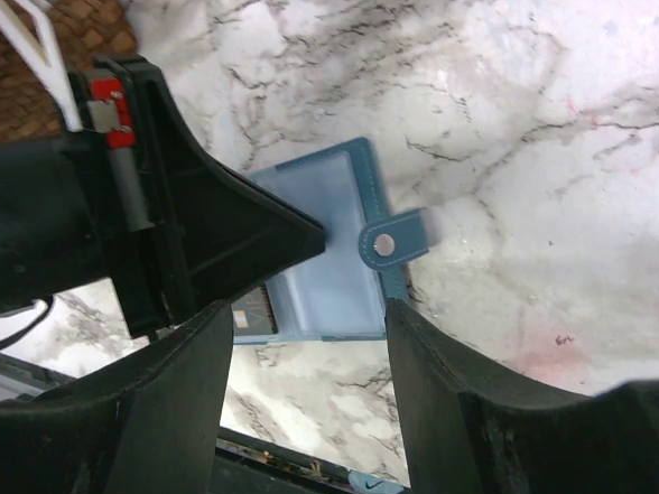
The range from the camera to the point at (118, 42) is 26.3 cm.
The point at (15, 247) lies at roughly 13.5 cm from the camera.
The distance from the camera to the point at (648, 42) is 15.4 cm.
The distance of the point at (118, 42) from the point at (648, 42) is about 26.7 cm.
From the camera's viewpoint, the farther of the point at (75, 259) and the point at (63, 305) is the point at (63, 305).
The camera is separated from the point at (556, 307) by 19.1 cm.
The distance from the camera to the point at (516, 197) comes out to 18.8 cm.
